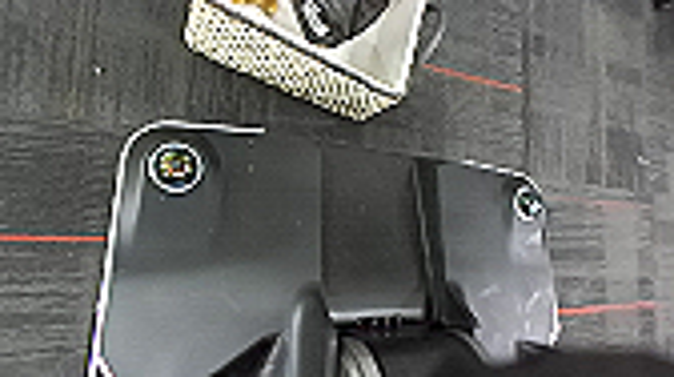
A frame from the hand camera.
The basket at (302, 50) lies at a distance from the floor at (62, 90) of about 40.0 cm.
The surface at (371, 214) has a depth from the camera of 53.1 cm.
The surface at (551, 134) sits 107.1 cm from the camera.
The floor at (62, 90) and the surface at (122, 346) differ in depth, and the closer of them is the surface at (122, 346).
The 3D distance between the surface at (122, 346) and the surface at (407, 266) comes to 36.8 cm.
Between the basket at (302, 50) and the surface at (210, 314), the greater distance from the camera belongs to the basket at (302, 50).
